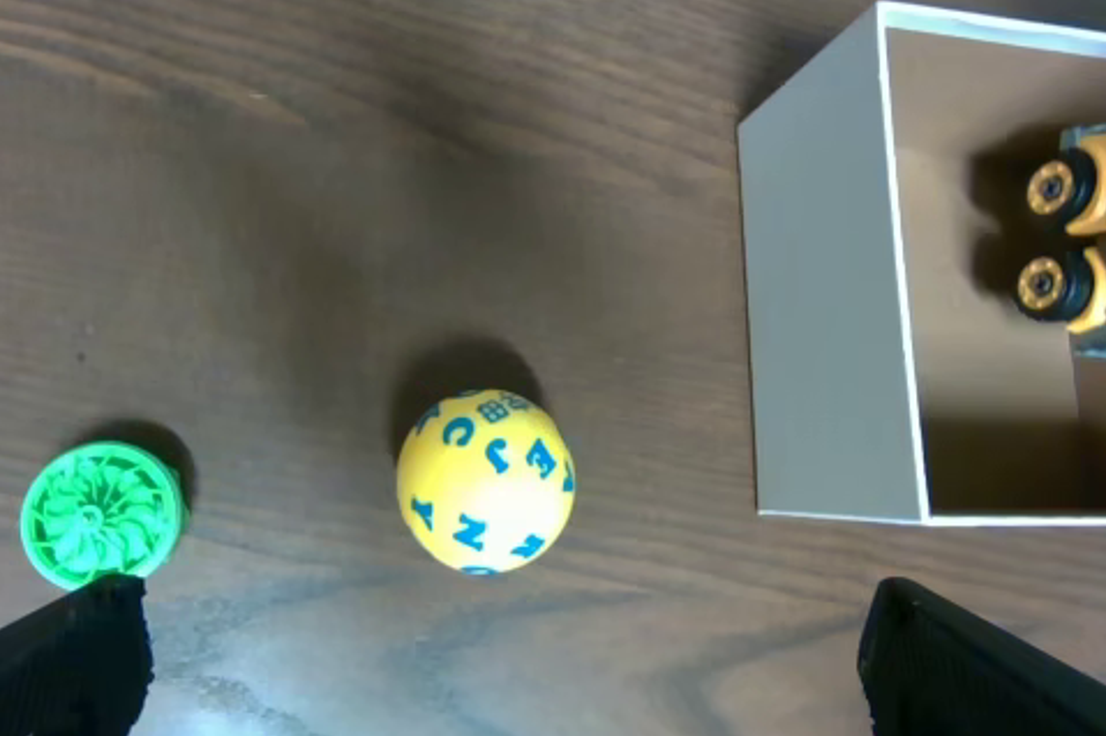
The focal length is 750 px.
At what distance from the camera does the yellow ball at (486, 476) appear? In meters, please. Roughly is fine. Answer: 0.25 m
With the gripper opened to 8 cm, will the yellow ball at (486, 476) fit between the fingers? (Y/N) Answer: Y
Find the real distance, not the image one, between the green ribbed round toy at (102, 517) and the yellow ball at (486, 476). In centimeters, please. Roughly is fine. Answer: 13 cm
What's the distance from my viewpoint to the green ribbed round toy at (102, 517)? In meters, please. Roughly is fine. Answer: 0.26 m
